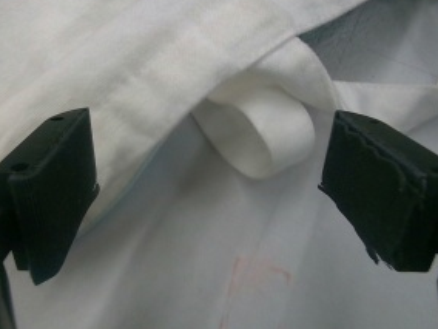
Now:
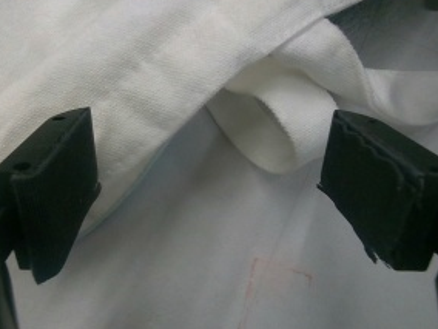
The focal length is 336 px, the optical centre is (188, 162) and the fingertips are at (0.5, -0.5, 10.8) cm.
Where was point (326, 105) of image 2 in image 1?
[299, 116]
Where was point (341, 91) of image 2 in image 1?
[314, 103]
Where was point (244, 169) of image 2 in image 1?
[228, 175]
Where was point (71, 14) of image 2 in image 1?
[67, 31]
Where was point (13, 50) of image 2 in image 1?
[13, 65]
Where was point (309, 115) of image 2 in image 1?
[284, 124]
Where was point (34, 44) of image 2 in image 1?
[33, 59]
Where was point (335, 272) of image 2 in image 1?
[312, 271]
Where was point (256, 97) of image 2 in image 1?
[236, 108]
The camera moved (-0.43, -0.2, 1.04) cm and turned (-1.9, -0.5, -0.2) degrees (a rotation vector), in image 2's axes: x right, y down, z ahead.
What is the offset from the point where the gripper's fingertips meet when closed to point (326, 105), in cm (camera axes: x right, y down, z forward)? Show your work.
Match in image 1: (299, 116)
Lens distortion: small
Corrected for the turn = (299, 116) rotated by (1.9, 0.5, 0.2) degrees = (303, 105)
Disparity in x = 303 - 326 = -23 px
Pixels from centre = 303 - 188 = 115 px
Depth = (focal length * move right - pixels from centre * move ahead) / disparity = (336 * (-0.43) - 115 * 1.04) / (-23) = (-144.48 - 119.6) / (-23) = -264.08 / (-23) = 11.5 cm
Right of the camera = (x - centre x) * depth / focal length = (326 - 188) * 11.5 / 336 = 4.7 cm
Down from the camera = (y - centre y) * depth / focal length = (105 - 162) * 11.5 / 336 = -2.0 cm
Offset = (right, down, depth) - fingertips = (4.7, -2.0, 11.5) - (0.5, -0.5, 10.8) = (4.2, -1.5, 0.7) cm
Is that point where the fingertips would close? maybe
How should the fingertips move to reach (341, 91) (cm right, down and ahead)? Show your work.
Match in image 1: (314, 103)
Lens distortion: small
Corrected for the turn = (314, 103) rotated by (1.9, 0.5, 0.2) degrees = (318, 92)
Disparity in x = 318 - 341 = -23 px
Pixels from centre = 318 - 188 = 130 px
Depth = (focal length * move right - pixels from centre * move ahead) / disparity = (336 * (-0.43) - 130 * 1.04) / (-23) = (-144.48 - 135.2) / (-23) = -279.68 / (-23) = 12.2 cm
Right of the camera = (x - centre x) * depth / focal length = (341 - 188) * 12.2 / 336 = 5.6 cm
Down from the camera = (y - centre y) * depth / focal length = (91 - 162) * 12.2 / 336 = -2.6 cm
Offset = (right, down, depth) - fingertips = (5.6, -2.6, 12.2) - (0.5, -0.5, 10.8) = (5.1, -2.1, 1.4) cm
Is that point where the fingertips would close? no
